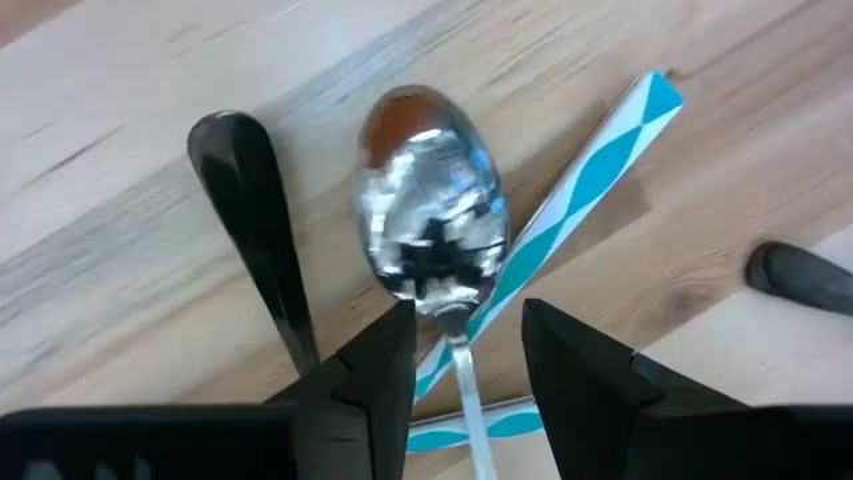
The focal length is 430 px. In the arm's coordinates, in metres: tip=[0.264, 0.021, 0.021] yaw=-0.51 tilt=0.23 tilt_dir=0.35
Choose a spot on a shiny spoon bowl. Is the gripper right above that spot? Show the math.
Shiny spoon bowl: at (431, 202)
Spot straight below the gripper: (464, 309)
Error right in the image ~ -0.009 m
Error up in the image ~ 0.029 m
Image right, in the arm's axes = (cos(yaw), sin(yaw)) = (cos(-0.51), sin(-0.51)) = (0.873, -0.488)
Image up, in the arm's axes = (-sin(yaw), cos(yaw)) = (0.488, 0.873)
Move = error right * image right + error up * image up = -0.009 * (0.873, -0.488) + 0.029 * (0.488, 0.873) = (0.006, 0.030) m
Goal = tip + move = (0.264, 0.021) + (0.006, 0.030) = (0.270, 0.051) m
Length of the move = sqrt(0.006**2 + 0.030**2) = 0.031 m
Lined up (within 0.02 m)? 0.031 >= 0.02, so no
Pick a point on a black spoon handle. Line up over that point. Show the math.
Black spoon handle: at (789, 272)
Spot straight below the gripper: (464, 309)
Error right in the image ~ 0.119 m
Error up in the image ~ 0.002 m
Image right, in the arm's axes = (cos(yaw), sin(yaw)) = (cos(-0.51), sin(-0.51)) = (0.873, -0.488)
Image up, in the arm's axes = (-sin(yaw), cos(yaw)) = (0.488, 0.873)
Move = error right * image right + error up * image up = 0.119 * (0.873, -0.488) + 0.002 * (0.488, 0.873) = (0.105, -0.056) m
Goal = tip + move = (0.264, 0.021) + (0.105, -0.056) = (0.369, -0.035) m
Length of the move = sqrt(0.105**2 + (-0.056)**2) = 0.119 m
Lined up before the move (within 0.02 m)? 0.119 >= 0.02, so no
